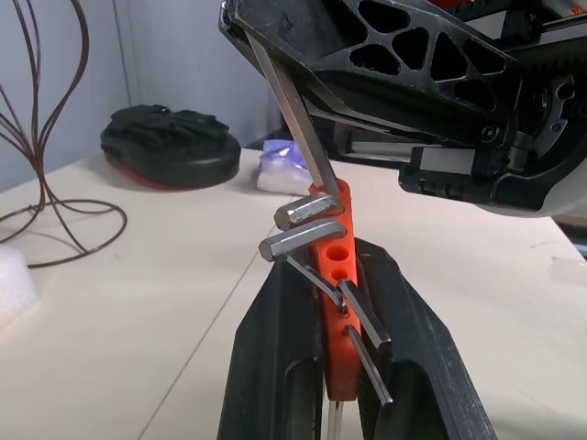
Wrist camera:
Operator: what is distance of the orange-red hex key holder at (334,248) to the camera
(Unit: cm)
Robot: About 7.5 cm from the camera.
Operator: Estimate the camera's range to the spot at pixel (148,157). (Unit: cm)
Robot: Roughly 54.9 cm.
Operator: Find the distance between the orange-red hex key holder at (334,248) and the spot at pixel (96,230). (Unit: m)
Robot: It's about 0.447 m.
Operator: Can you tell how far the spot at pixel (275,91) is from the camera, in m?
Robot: Its depth is about 0.071 m.
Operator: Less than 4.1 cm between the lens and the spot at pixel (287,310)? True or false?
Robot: False.
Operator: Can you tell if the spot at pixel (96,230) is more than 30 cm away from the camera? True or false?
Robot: True.
